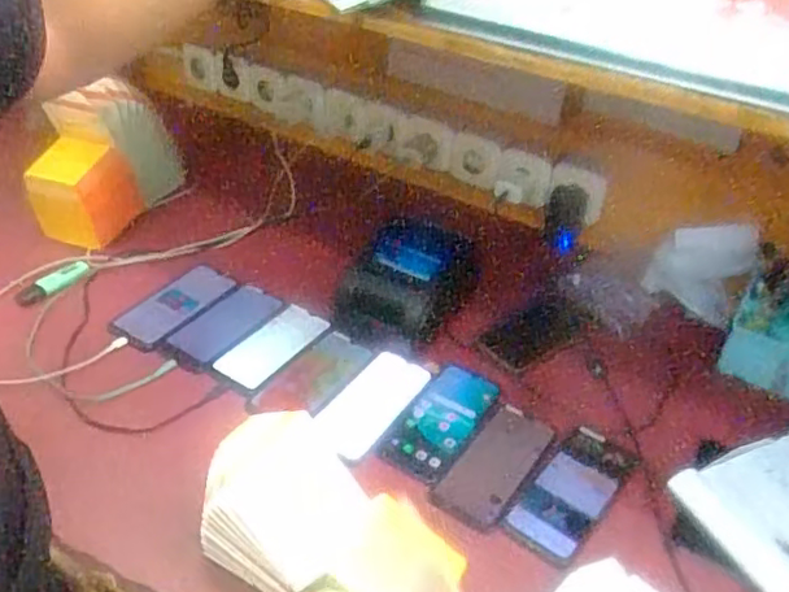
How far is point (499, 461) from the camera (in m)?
0.81
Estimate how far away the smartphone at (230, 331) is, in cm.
98.0
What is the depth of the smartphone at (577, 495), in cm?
78.9
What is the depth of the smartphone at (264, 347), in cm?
94.8
